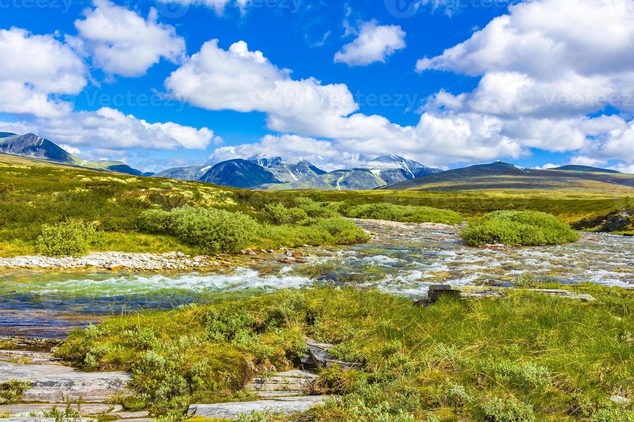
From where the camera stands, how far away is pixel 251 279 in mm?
14234

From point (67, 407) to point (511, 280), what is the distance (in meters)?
14.6

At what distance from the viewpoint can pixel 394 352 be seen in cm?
561

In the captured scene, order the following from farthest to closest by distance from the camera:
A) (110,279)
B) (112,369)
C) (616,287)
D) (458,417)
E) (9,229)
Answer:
(9,229) > (110,279) > (616,287) > (112,369) > (458,417)

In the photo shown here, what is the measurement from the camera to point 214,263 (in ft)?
56.3

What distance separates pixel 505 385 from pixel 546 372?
63cm

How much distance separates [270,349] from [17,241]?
16.9 metres

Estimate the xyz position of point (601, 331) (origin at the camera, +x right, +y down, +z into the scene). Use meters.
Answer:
(5.37, 2.28, 6.16)

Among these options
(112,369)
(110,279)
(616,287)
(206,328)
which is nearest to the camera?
(112,369)

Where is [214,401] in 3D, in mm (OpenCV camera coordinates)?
(-1419, 2644, 4520)

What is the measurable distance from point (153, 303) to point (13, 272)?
764 cm

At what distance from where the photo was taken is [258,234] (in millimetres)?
22281

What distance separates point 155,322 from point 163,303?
3.62m

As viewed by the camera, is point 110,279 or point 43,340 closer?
point 43,340

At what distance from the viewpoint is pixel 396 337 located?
6363 millimetres

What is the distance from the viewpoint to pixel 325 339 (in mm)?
6582

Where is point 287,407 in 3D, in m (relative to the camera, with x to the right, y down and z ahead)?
(-0.39, 2.54, 4.21)

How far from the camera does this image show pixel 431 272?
15.7m

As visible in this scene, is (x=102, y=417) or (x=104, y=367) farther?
(x=104, y=367)

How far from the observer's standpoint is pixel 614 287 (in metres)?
10.8

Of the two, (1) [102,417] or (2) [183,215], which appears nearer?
(1) [102,417]

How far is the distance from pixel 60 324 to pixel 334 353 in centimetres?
735

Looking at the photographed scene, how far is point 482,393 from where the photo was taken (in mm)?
4070
